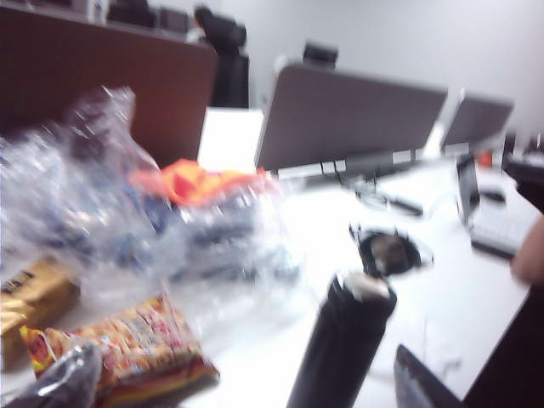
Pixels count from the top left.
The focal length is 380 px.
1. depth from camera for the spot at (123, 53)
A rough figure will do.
Estimated at 26 inches.
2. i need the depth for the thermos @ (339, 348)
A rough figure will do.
The camera is 14 inches from the thermos @ (339, 348).
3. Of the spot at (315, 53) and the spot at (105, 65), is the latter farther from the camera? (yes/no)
no
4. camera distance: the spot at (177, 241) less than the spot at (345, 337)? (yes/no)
no
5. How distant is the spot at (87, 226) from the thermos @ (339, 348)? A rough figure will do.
Close to 13 inches.
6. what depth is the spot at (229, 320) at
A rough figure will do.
Maybe 22 inches.
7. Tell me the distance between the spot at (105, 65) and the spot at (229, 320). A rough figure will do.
Looks like 18 inches.
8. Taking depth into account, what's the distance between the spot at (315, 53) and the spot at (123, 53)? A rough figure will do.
Around 101 inches, point to point.
